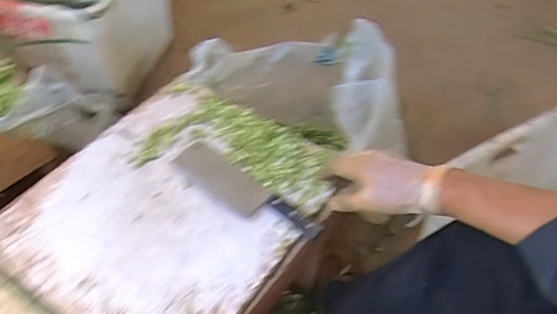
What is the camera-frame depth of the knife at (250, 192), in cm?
69.2
